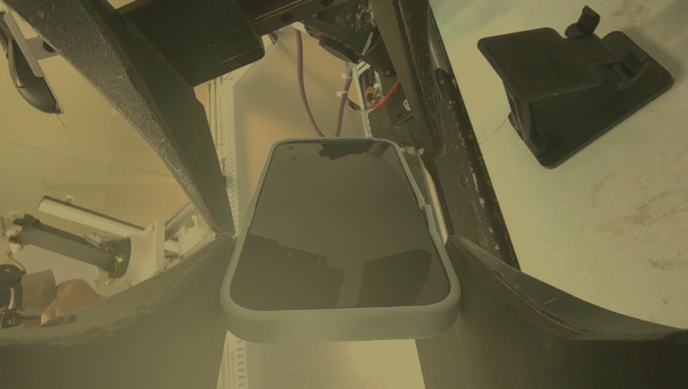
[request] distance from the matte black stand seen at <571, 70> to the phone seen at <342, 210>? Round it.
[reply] ~23 centimetres
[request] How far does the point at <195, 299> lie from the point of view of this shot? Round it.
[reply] ~10 centimetres
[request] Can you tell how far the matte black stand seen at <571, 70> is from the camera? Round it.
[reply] ~28 centimetres
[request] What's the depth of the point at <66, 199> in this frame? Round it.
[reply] ~170 centimetres
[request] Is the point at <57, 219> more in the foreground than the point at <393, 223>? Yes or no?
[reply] No
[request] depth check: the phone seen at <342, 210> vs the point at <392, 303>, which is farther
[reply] The phone seen at <342, 210>
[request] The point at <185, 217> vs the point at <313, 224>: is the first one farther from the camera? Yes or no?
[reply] Yes
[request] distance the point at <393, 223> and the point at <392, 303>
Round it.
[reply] ~4 centimetres
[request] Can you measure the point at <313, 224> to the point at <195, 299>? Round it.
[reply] ~6 centimetres
